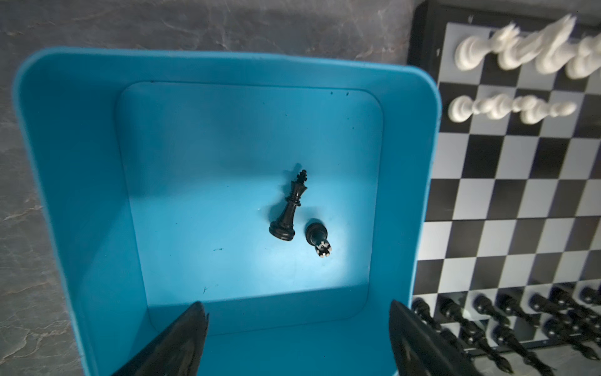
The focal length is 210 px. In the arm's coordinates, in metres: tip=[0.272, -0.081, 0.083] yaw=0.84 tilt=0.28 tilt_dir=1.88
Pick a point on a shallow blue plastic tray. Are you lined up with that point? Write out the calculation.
Shallow blue plastic tray: at (172, 143)
Going straight down, the gripper lands at: (282, 237)
Offset right in the image ≈ -0.073 m
Offset up in the image ≈ 0.068 m
Image right, in the arm's axes = (cos(yaw), sin(yaw)) = (cos(0.84), sin(0.84)) = (0.667, 0.745)
Image up, in the arm's axes = (-sin(yaw), cos(yaw)) = (-0.745, 0.667)
Move = offset right × image right + offset up × image up = -0.073 × (0.667, 0.745) + 0.068 × (-0.745, 0.667) = (-0.099, -0.009) m
Goal = tip + move = (0.272, -0.081) + (-0.099, -0.009) = (0.173, -0.090) m
Length of the move = √((-0.099)² + (-0.009)²) = 0.099 m
Lined up (within 0.02 m)? 0.099 ≥ 0.02, so no
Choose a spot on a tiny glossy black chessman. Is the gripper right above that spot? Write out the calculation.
Tiny glossy black chessman: at (510, 307)
Going straight down, the gripper lands at: (282, 237)
Offset right in the image ≈ 0.209 m
Offset up in the image ≈ -0.070 m
Image right, in the arm's axes = (cos(yaw), sin(yaw)) = (cos(0.84), sin(0.84)) = (0.667, 0.745)
Image up, in the arm's axes = (-sin(yaw), cos(yaw)) = (-0.745, 0.667)
Move = offset right × image right + offset up × image up = 0.209 × (0.667, 0.745) + (-0.070) × (-0.745, 0.667) = (0.192, 0.109) m
Goal = tip + move = (0.272, -0.081) + (0.192, 0.109) = (0.464, 0.028) m
Length of the move = √(0.192² + 0.109²) = 0.221 m
Lined up (within 0.02 m)? 0.221 ≥ 0.02, so no
